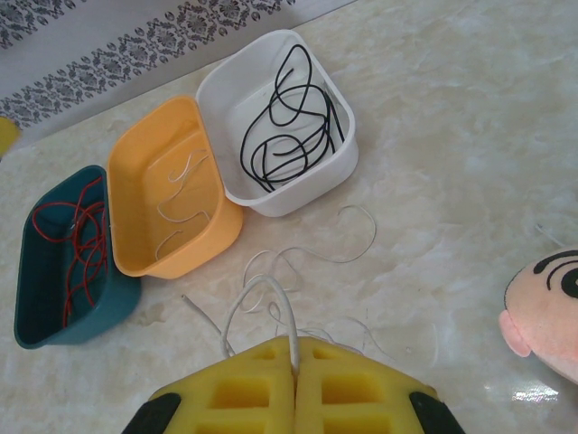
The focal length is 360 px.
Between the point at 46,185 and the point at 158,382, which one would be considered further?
the point at 46,185

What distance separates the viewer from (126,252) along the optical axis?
1.431 ft

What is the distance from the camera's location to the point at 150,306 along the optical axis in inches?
17.86

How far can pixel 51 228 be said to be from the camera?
55.3 centimetres

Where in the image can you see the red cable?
[77, 235]

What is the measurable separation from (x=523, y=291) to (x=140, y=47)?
24.78 inches

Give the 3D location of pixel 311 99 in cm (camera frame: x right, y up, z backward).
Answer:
(2.9, 16.1, -47.3)

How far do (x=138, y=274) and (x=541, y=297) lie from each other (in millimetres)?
370

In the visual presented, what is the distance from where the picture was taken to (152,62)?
0.610 meters

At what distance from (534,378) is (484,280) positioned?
0.081 metres

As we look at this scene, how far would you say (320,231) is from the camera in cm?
39.7

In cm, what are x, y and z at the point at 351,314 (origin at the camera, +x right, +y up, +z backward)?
(6.1, -9.1, -34.7)

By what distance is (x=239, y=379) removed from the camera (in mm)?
71

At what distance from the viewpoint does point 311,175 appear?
0.355 meters

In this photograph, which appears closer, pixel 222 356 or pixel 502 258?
pixel 502 258

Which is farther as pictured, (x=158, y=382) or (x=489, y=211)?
(x=158, y=382)

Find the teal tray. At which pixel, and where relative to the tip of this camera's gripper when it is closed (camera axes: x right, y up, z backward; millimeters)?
[36, 299], offset (-347, -73, -388)

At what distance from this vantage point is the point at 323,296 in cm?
36.6

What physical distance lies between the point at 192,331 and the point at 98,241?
0.769ft
